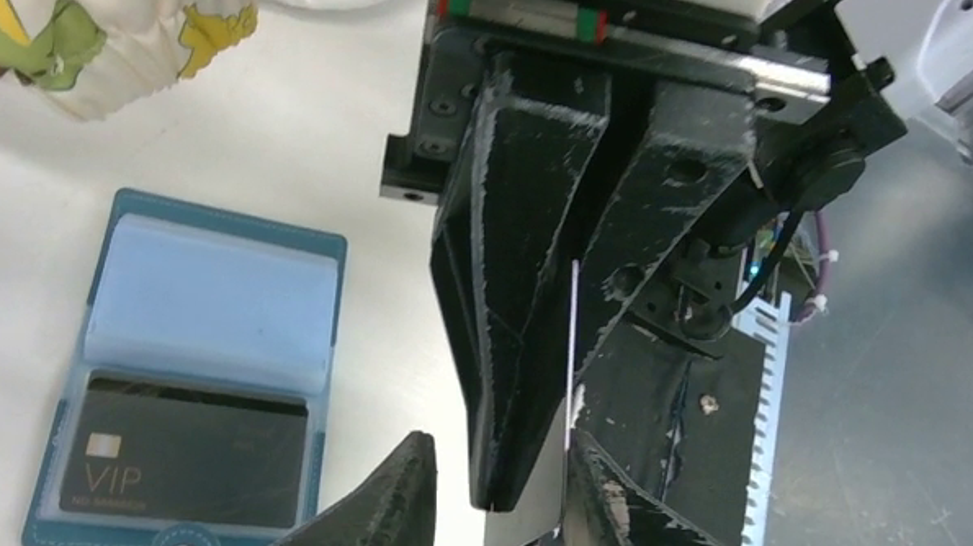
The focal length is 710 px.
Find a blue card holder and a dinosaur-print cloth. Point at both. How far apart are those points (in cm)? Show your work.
Blue card holder: pixel (213, 303), depth: about 30.3 cm
Dinosaur-print cloth: pixel (94, 30), depth: about 19.0 cm
Offset in the image plane: about 6.7 cm
Depth offset = 30.3 - 19.0 = 11.3 cm
Distance = sqrt(offset in the image plane^2 + depth offset^2) = sqrt(6.7^2 + 11.3^2) = 13.1 cm
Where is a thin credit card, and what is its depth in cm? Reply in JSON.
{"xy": [185, 452], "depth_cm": 27.9}
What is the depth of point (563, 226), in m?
0.149
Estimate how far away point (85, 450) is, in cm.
26.6
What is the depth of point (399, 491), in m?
0.105
